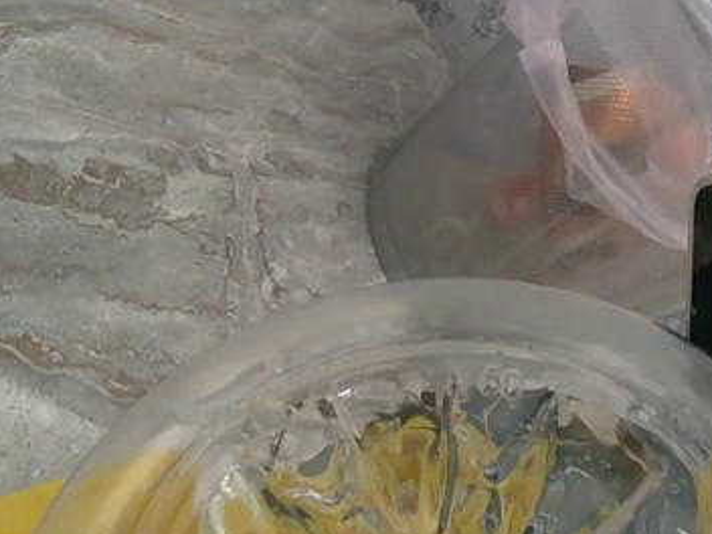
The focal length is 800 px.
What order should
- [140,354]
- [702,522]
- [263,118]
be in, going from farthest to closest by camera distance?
[263,118] → [140,354] → [702,522]

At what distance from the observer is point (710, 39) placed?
36.3 centimetres

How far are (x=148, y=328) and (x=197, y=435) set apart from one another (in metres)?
0.37

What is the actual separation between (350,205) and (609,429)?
0.51 m

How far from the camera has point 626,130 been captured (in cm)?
41.0

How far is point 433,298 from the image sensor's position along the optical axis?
83 millimetres

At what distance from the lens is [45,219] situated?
0.43 meters

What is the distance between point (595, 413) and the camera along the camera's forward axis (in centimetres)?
7.3

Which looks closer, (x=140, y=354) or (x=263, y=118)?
(x=140, y=354)

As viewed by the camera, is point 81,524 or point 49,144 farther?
point 49,144

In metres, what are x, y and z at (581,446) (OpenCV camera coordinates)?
(0.021, 0.016, 0.072)

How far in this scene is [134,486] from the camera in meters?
0.07

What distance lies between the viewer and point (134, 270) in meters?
0.45

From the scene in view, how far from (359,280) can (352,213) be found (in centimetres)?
5.5

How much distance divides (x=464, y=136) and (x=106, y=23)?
0.802ft

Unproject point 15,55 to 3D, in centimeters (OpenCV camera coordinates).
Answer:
(-19.2, -12.0, 45.7)

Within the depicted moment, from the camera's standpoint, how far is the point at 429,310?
8.1 cm

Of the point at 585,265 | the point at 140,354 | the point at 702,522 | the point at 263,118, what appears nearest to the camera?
the point at 702,522

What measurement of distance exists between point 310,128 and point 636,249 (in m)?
0.26

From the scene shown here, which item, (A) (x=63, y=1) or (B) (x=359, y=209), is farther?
(B) (x=359, y=209)

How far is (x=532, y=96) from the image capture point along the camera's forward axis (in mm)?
474

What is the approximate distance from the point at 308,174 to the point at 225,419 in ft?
1.63

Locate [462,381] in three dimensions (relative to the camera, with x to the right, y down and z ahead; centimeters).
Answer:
(1.0, 1.1, 7.7)
